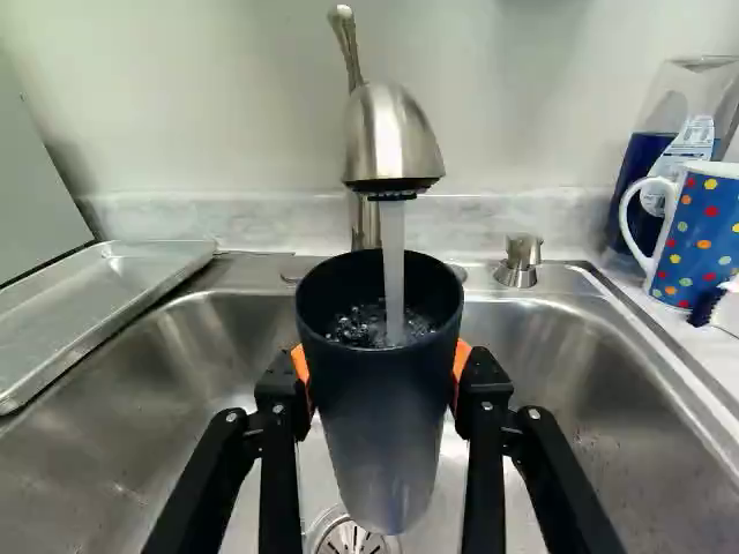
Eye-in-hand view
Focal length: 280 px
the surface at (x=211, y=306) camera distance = 37.9 centimetres
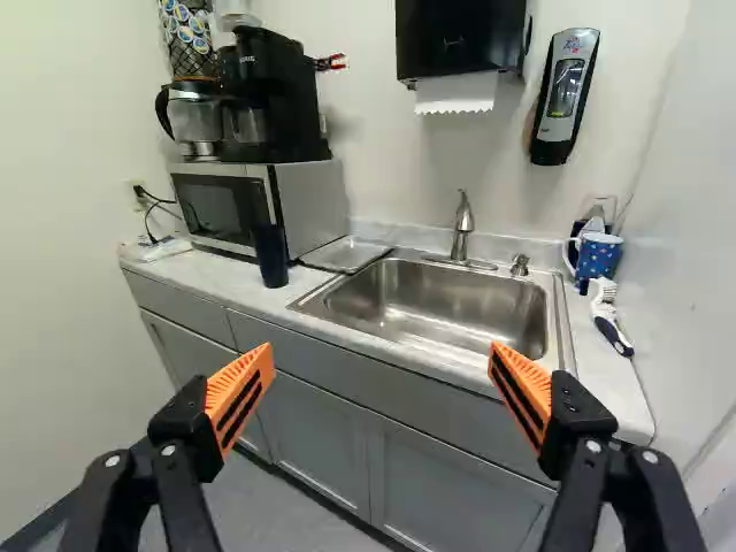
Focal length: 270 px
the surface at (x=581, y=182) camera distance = 79.2 centimetres
